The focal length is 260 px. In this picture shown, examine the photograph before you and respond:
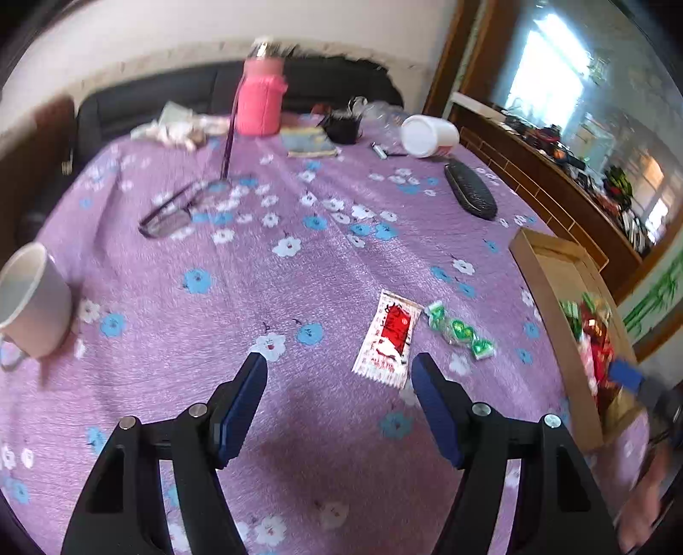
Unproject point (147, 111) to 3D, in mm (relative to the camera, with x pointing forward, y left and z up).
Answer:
(802, 944, 865)

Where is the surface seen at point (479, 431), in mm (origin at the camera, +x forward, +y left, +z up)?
(62, -42, -43)

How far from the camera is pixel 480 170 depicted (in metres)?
0.50

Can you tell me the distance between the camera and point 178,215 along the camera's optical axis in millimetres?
239

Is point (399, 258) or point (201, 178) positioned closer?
point (399, 258)

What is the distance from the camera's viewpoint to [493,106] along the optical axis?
3.510 ft

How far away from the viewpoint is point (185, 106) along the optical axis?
882mm

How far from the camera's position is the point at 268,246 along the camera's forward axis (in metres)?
0.23

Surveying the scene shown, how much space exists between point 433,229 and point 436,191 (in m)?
0.12

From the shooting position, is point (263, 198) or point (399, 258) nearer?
point (399, 258)

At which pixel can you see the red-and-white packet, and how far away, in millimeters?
(387, 340), 198 millimeters

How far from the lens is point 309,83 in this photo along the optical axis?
1.06 metres

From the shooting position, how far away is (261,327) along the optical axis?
0.19 m

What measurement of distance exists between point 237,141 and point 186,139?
92 mm

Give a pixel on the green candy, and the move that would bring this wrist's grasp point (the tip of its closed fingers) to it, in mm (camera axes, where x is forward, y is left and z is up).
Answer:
[459, 330], offset (74, -102, -2)

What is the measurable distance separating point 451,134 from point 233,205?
0.43m

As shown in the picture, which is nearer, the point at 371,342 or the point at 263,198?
the point at 371,342

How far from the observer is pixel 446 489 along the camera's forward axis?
131mm

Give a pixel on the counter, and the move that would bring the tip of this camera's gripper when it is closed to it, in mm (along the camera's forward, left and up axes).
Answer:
[299,265], offset (97, 35, 54)

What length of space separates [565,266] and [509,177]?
810 mm
